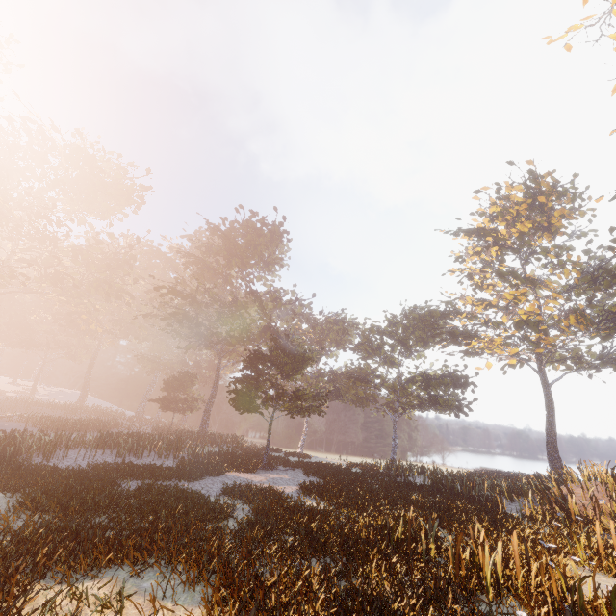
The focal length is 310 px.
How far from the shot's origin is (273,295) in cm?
3378

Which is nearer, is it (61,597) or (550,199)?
(61,597)

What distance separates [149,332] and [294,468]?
1663 inches

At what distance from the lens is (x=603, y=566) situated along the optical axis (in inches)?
340

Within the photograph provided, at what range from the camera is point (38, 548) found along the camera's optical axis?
19.8ft

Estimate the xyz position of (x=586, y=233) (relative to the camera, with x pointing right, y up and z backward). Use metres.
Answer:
(30.36, 8.13, -33.56)

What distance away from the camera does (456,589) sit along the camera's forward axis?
6.25 meters

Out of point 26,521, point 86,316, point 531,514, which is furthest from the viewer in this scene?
point 86,316

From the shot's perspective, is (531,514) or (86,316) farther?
(86,316)

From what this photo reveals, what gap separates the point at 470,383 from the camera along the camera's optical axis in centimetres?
3394

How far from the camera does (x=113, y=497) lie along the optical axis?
408 inches

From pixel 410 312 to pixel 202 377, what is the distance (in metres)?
36.6

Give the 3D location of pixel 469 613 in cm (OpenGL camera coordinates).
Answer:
(278, -528, -532)

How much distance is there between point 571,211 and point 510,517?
109 feet

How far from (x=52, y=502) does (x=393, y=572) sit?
9.10m

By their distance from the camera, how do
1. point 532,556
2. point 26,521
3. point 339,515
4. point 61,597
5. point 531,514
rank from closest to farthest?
point 61,597, point 26,521, point 532,556, point 339,515, point 531,514

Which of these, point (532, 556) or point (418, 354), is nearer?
point (532, 556)

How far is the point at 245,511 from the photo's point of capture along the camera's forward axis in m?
10.7

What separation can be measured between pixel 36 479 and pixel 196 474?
19.4ft

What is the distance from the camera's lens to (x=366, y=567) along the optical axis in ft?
22.5

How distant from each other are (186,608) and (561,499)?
58.8 ft

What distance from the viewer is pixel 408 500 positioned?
13766 millimetres

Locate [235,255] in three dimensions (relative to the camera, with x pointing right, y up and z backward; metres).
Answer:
(-8.30, 5.99, -35.19)
